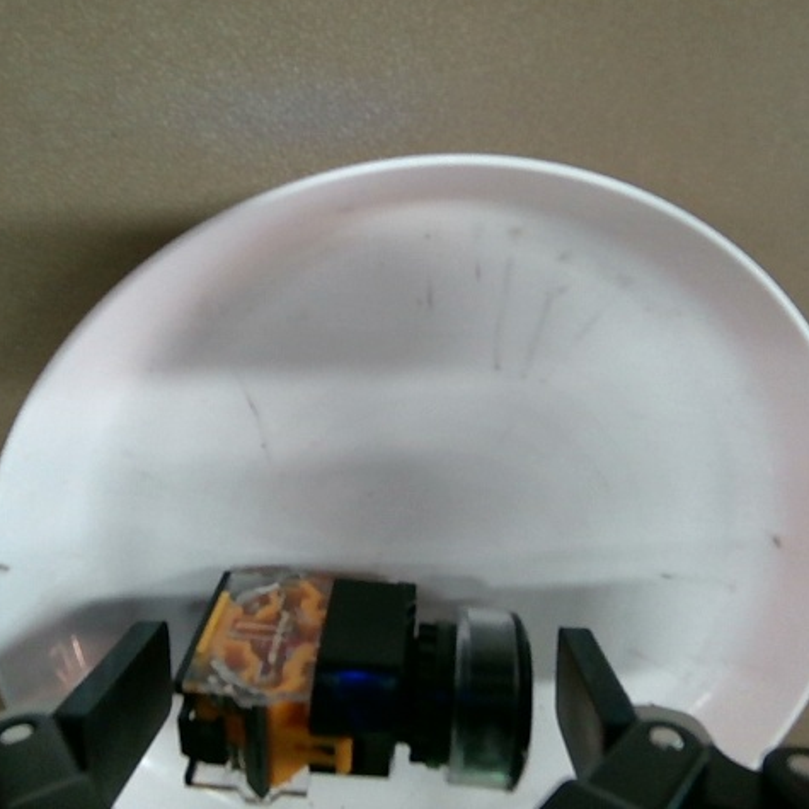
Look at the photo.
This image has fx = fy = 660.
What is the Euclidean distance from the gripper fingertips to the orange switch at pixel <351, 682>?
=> 4.3 centimeters.
